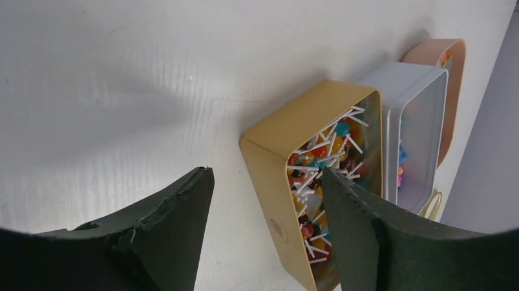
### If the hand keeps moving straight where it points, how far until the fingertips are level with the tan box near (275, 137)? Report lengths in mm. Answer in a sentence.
The approach depth from the fingertips to the tan box near (275, 137) is about 48 millimetres.

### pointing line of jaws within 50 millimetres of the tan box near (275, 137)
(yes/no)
yes

